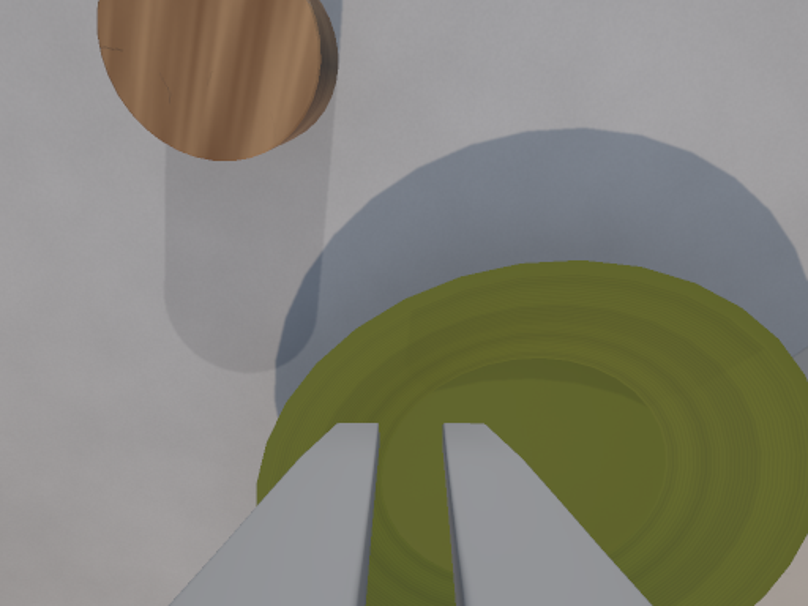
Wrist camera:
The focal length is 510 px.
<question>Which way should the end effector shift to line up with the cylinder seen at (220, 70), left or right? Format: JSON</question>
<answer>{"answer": "left"}</answer>
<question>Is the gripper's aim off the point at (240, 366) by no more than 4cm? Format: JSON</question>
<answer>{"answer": false}</answer>
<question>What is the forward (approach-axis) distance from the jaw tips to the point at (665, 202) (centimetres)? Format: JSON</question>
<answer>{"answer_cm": 5.9}</answer>
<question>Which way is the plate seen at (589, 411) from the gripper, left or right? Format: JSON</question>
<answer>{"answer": "right"}</answer>
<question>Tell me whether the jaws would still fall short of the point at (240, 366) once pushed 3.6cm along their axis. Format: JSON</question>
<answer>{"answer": true}</answer>
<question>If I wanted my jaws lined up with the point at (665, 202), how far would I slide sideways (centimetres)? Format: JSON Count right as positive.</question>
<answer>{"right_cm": 6.5}</answer>
